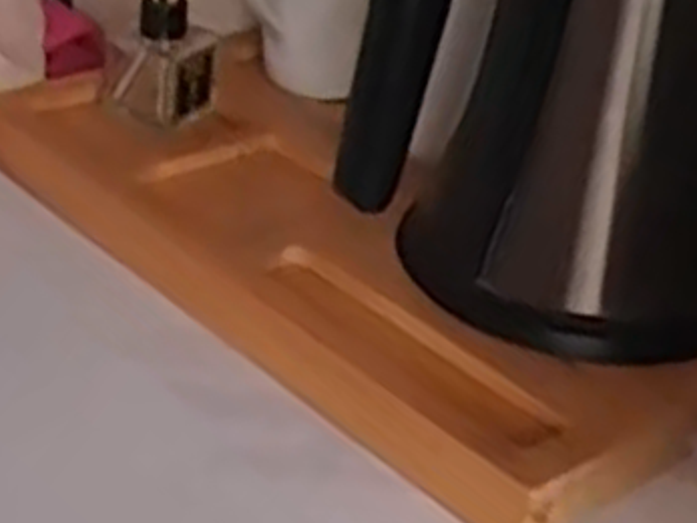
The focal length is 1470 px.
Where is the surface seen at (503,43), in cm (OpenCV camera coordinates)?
(6.0, -8.5, 57.2)

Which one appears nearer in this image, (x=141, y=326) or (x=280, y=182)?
(x=141, y=326)

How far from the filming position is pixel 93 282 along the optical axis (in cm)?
59.7

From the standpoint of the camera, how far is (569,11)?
557 mm

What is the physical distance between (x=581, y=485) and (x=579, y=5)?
17.6cm

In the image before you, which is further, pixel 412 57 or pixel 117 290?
pixel 117 290

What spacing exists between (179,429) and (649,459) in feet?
0.568

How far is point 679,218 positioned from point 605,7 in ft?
0.310

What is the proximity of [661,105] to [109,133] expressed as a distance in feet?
0.927

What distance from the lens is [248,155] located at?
0.715m

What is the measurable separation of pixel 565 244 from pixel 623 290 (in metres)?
0.031

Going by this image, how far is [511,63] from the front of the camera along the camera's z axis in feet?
1.874

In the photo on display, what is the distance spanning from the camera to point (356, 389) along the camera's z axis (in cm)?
75.4

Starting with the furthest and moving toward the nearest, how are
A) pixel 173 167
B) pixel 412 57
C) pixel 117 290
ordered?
1. pixel 173 167
2. pixel 117 290
3. pixel 412 57

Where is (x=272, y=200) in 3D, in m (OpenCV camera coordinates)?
(-0.038, -0.030, 0.725)

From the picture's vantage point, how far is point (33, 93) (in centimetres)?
73.8

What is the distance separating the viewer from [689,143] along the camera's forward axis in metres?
0.586

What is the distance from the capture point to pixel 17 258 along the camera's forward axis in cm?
61.3

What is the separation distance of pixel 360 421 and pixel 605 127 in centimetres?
24.2

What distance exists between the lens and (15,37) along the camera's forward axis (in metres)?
0.779

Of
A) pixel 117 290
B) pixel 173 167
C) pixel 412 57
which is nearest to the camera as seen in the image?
pixel 412 57

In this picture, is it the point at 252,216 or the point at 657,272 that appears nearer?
the point at 657,272

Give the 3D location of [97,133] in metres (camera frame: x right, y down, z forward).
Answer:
(-0.125, -0.063, 0.725)
